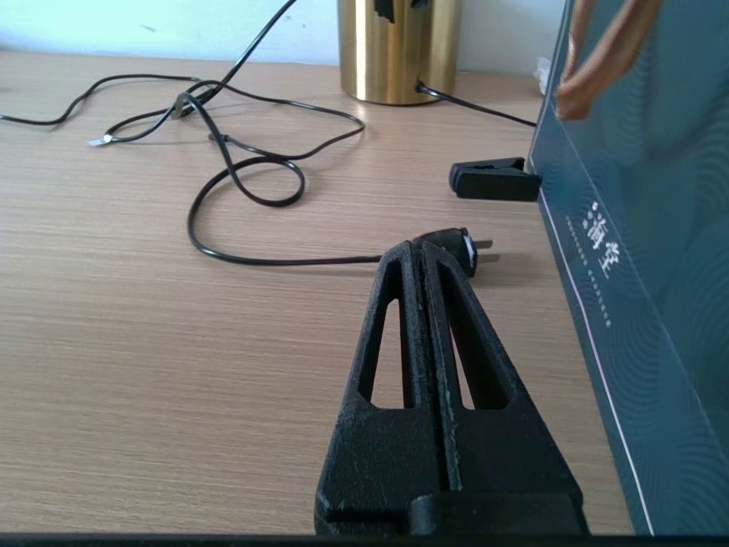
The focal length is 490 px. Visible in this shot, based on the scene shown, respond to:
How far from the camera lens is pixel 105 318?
268 mm

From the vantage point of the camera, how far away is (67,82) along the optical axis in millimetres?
517

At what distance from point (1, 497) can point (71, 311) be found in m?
0.104

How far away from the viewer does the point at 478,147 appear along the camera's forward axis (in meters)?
0.421

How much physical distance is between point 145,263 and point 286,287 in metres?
0.092

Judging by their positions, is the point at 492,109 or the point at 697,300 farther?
the point at 492,109

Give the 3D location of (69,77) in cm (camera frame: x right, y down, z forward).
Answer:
(-31.4, -20.9, 52.8)

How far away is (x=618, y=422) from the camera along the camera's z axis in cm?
21.0

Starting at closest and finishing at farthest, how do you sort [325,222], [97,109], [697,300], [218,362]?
[697,300] → [218,362] → [325,222] → [97,109]

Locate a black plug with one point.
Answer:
[462, 251]

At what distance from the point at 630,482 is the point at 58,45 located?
718mm

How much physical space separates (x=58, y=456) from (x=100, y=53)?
544 millimetres

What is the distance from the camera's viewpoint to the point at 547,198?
1.096ft

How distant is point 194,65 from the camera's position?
55.9 cm

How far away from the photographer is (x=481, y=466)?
71mm

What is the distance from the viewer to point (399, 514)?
6.6 cm

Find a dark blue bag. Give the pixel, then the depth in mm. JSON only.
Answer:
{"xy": [708, 229], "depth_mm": 163}

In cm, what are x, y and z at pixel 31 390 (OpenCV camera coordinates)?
(-15.7, 5.5, 23.3)

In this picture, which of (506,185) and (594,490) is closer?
(594,490)
